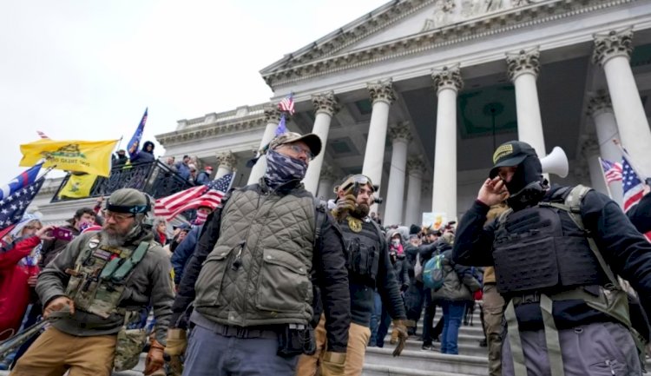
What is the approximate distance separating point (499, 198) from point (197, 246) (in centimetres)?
202

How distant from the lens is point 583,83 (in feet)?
55.7

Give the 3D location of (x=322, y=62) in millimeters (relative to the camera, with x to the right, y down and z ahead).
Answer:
(-157, -6502, 18766)

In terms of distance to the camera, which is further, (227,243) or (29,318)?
(29,318)

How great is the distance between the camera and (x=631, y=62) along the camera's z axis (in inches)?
611

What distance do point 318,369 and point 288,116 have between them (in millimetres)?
17325

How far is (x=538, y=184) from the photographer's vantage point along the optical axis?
2094 mm

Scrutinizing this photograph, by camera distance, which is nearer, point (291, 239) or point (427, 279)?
point (291, 239)

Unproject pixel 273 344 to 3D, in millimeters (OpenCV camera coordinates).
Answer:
(-276, 836, 1942)

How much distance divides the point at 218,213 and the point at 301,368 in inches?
51.9

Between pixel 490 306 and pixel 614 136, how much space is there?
14.2 metres

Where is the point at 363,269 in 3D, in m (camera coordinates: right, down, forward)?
(0.32, 0.69, 3.09)

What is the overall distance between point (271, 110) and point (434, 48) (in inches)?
340

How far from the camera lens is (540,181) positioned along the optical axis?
2.13 meters

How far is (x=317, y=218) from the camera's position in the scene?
2.32 m

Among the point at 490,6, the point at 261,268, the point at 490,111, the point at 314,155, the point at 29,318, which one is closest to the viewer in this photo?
the point at 261,268

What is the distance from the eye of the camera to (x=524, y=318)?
73.4 inches

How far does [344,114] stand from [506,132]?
365 inches

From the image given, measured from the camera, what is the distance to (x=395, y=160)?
18.0 metres

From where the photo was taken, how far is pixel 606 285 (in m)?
1.78

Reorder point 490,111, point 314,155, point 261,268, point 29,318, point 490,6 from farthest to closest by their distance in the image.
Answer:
point 490,111
point 490,6
point 29,318
point 314,155
point 261,268

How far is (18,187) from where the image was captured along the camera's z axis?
7055 mm

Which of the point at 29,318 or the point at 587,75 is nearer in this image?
the point at 29,318
